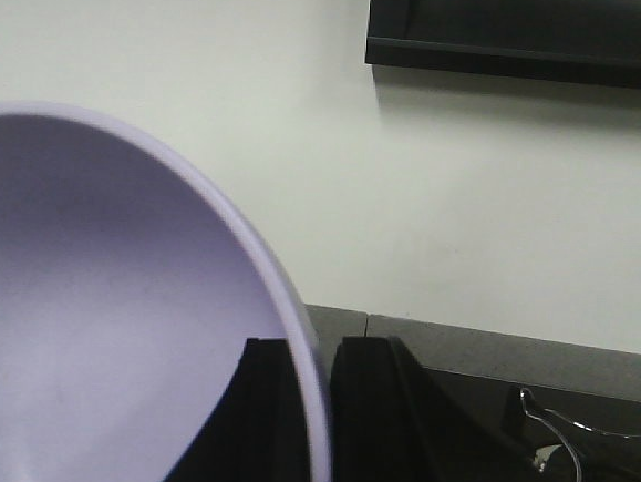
Q: Let me know the depth of point <117, 108>. Tell me briefly.
A: Approximately 65.1 centimeters.
Q: Which one's further back, point <213, 170> or point <404, 474>? Answer in a sentence.
A: Point <213, 170> is further away.
Q: Of point <332, 226> and point <137, 442>, which one is farther from the camera? Answer in a sentence.
A: Point <332, 226> is deeper.
Q: Relative to the camera, is point <600, 433> nearer than point <326, 182>? Reply YES or NO.
A: YES
Q: How far would I have to move to get from point <137, 442> to point <332, 226> in a straight line? Answer in a sentence.
A: I get 51.9 centimeters.
